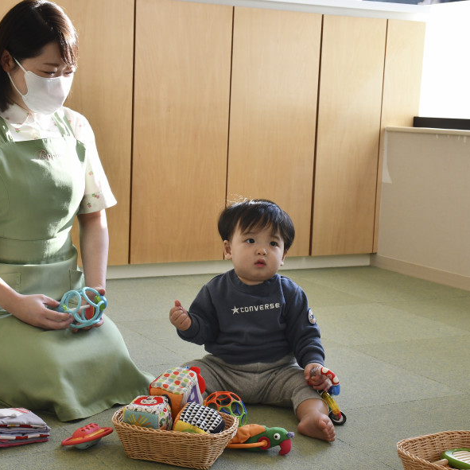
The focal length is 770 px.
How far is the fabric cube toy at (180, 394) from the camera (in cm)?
178.3
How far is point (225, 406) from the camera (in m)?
1.87
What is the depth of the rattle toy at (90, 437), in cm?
169.2
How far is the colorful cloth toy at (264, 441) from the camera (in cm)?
172.4
